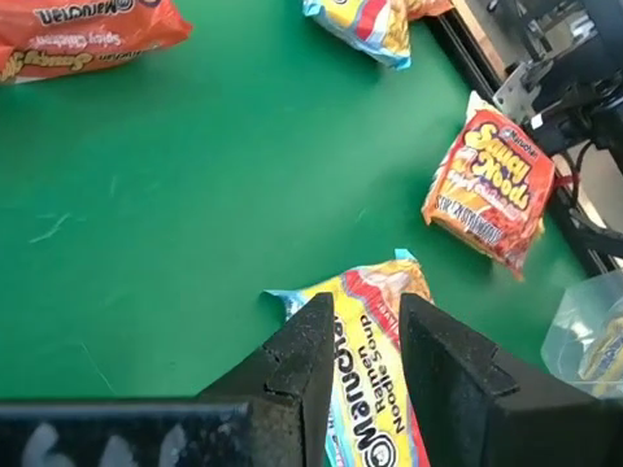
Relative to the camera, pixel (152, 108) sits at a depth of 24.3 centimeters.
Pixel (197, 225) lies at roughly 23.4 centimeters from the camera.
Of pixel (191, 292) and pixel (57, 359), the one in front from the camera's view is pixel (57, 359).
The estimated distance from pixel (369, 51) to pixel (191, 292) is 26.9 centimeters.
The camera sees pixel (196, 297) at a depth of 22.0 centimeters.
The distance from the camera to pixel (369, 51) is 37.0 centimeters.
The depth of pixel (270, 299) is 24.6 centimeters.
